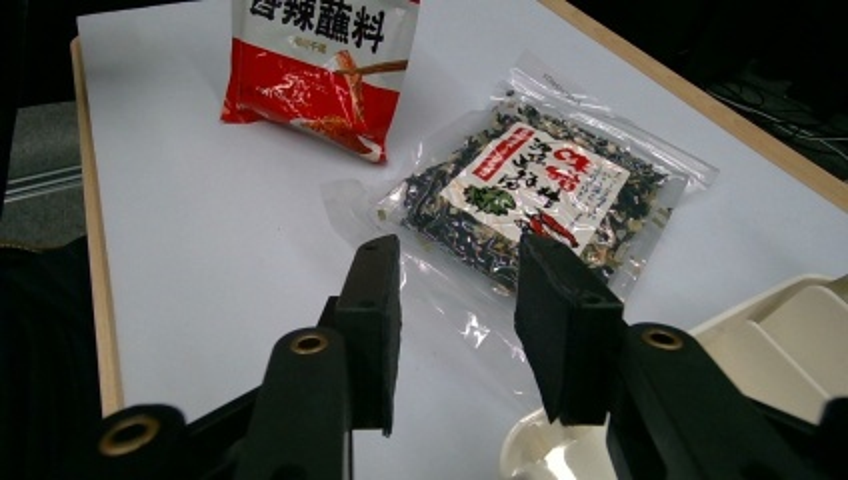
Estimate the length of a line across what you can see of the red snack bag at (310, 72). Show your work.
True span ≈ 13.2 cm
Opposite edges: (232, 66), (400, 81)
Span in pixels = √((400 - 232)² + (81 - 66)²) = 169 px
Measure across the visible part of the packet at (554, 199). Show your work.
True span ≈ 17.6 cm
Opposite edges: (442, 130), (646, 256)
Span in pixels = √((646 - 442)² + (256 - 130)²) = 240 px
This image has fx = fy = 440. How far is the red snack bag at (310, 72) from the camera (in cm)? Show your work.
Distance from the camera = focal length × true span / span in pixels = 440 × 13.2 / 169 = 34.4 cm
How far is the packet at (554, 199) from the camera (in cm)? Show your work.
Distance from the camera = focal length × true span / span in pixels = 440 × 17.6 / 240 = 32.3 cm
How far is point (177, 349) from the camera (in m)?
0.238
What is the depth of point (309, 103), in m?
0.326
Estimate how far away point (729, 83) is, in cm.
179.2
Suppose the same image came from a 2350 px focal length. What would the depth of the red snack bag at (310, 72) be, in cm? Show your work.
Distance from the camera = focal length × true span / span in pixels = 2350 × 13.2 / 169 = 183.6 cm
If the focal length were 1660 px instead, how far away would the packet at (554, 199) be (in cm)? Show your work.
Distance from the camera = focal length × true span / span in pixels = 1660 × 17.6 / 240 = 121.7 cm
